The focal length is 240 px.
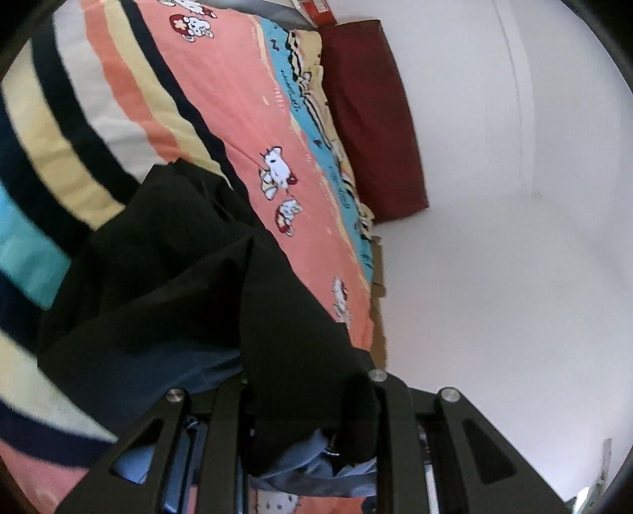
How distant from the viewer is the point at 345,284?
1.016 metres

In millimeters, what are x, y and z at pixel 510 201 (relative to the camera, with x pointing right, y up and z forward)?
(1596, 529, 1421)

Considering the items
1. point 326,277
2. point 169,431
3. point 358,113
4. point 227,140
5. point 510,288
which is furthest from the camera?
point 358,113

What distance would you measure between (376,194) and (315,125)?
79.6 centimetres

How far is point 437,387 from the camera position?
0.917 m

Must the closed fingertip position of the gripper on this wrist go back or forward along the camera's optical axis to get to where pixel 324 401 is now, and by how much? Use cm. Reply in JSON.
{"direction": "back", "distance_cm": 5.7}

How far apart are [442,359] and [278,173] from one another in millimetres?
1066

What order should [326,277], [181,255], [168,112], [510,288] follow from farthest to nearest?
[510,288] → [326,277] → [168,112] → [181,255]

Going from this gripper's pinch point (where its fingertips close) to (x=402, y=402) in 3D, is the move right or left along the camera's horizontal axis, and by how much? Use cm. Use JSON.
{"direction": "right", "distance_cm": 3.1}

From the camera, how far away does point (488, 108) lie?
107.6 centimetres

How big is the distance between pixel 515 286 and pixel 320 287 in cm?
116.4

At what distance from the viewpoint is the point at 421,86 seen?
43.54 inches

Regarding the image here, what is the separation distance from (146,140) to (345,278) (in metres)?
0.908

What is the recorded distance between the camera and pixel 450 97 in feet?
3.633

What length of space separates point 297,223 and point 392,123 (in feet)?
3.679

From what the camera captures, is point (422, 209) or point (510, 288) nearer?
point (510, 288)

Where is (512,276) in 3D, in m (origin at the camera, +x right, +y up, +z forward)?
(1.177, -0.054, 1.068)

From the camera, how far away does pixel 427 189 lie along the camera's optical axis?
1.660 m

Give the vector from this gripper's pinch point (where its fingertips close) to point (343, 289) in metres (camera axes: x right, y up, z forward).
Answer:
(0.126, -0.054, 0.846)

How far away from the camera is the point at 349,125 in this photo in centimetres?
129.0

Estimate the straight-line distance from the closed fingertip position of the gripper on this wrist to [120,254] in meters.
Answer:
0.150

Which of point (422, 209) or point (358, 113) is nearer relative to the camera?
point (358, 113)

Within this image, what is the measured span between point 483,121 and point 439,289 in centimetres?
124.9

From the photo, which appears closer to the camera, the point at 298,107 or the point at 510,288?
the point at 298,107

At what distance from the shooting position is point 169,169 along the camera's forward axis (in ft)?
0.683

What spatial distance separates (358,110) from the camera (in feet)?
3.992

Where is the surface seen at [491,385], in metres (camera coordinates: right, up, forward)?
(0.816, -0.535, 0.786)
